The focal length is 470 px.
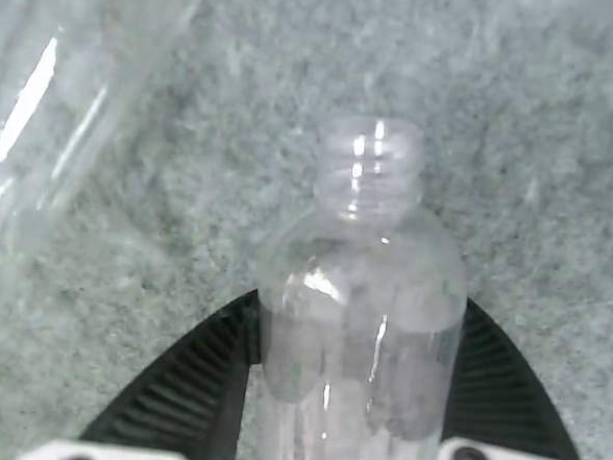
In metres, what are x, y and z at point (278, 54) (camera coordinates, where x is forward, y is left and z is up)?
(0.102, 0.006, 0.038)

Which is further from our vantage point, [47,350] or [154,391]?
[47,350]

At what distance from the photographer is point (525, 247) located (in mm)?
116

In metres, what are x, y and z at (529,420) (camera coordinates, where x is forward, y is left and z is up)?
(0.084, -0.040, -0.034)

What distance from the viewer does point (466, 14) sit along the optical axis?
0.097 metres

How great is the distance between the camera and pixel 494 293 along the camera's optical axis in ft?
0.401

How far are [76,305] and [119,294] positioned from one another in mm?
13

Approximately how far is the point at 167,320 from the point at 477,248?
85 millimetres

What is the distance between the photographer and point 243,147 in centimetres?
11.0

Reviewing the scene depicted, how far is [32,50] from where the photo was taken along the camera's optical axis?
0.344 ft

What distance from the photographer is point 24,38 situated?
0.104 meters

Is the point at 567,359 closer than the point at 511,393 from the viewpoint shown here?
No

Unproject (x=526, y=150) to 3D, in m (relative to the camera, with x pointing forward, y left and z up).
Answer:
(0.107, -0.050, 0.018)

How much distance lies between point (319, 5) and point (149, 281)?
80 millimetres

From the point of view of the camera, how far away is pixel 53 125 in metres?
0.111

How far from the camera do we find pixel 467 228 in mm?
115

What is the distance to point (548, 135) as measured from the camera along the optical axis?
0.345 feet

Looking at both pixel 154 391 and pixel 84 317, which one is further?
pixel 84 317

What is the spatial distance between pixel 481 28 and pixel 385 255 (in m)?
0.052

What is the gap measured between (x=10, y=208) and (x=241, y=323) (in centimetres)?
6.5
